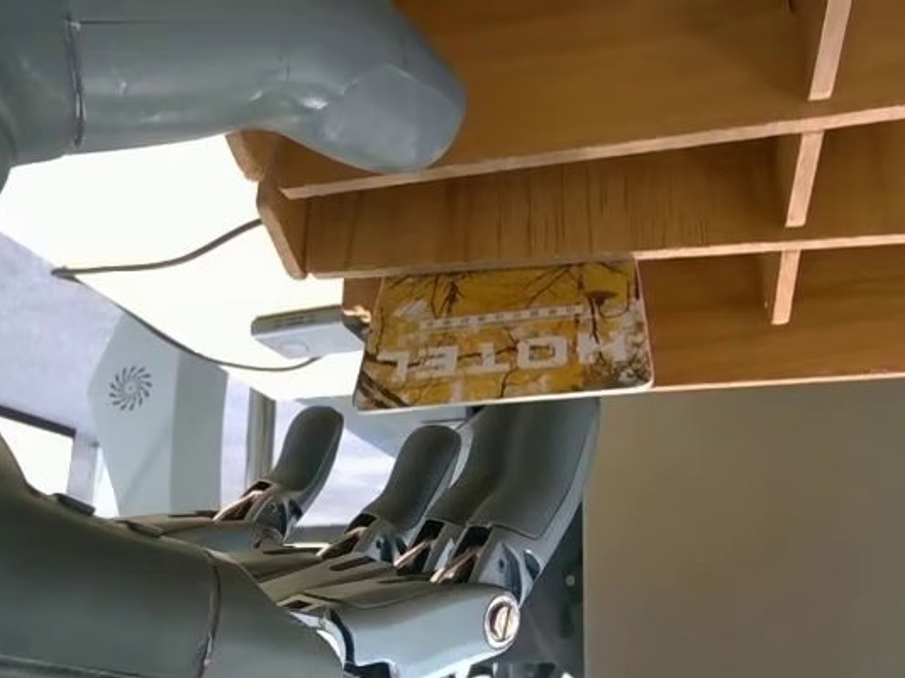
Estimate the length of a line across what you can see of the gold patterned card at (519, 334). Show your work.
Actual span ~ 5.5 cm
Endpoints: (366, 345), (646, 325)
Span in the image = sqrt((646 - 366)**2 + (345 - 325)**2) = 281 px
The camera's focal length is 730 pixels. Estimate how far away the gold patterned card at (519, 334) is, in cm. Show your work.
Distance from the camera = focal length * actual span / span in the image = 730 * 5.5 / 281 = 14.3 cm
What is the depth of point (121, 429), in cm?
142.4
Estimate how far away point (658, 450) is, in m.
0.321
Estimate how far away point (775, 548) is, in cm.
28.7
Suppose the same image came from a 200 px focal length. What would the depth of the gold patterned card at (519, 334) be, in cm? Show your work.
Distance from the camera = focal length * actual span / span in the image = 200 * 5.5 / 281 = 3.9 cm
